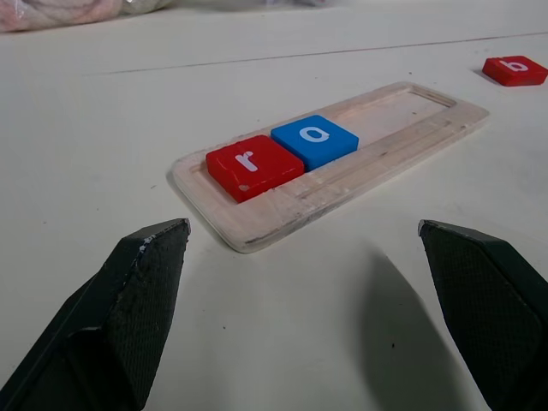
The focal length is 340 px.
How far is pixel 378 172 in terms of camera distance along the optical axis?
15.1cm

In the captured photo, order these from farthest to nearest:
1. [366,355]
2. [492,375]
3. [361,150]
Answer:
1. [361,150]
2. [366,355]
3. [492,375]

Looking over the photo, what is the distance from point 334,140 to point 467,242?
90 mm

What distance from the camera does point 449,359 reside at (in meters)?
0.091

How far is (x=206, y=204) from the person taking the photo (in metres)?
0.132

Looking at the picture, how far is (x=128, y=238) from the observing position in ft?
0.249

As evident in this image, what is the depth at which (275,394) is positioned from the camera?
0.085 meters

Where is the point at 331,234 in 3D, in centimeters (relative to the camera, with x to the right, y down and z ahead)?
(2.2, 1.0, 12.8)

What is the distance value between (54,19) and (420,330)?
40.4 centimetres

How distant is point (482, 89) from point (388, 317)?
21.6 cm

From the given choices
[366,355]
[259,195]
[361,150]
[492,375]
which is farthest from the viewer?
[361,150]

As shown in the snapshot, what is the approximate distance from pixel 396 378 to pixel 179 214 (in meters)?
0.094

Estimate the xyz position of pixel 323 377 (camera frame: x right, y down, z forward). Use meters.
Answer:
(0.013, 0.045, 0.088)

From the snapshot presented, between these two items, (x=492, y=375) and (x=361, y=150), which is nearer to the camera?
(x=492, y=375)

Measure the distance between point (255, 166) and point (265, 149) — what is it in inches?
0.54

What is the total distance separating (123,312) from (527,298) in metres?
0.074

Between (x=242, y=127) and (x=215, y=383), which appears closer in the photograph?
(x=215, y=383)

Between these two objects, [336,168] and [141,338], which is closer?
[141,338]

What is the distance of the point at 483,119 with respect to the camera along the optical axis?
0.193m

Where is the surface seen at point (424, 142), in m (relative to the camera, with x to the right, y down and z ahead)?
(0.077, -0.033, 0.173)

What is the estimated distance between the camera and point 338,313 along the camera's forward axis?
10.1 centimetres

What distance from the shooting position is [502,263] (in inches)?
2.71

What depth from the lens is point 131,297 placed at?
6.5 centimetres
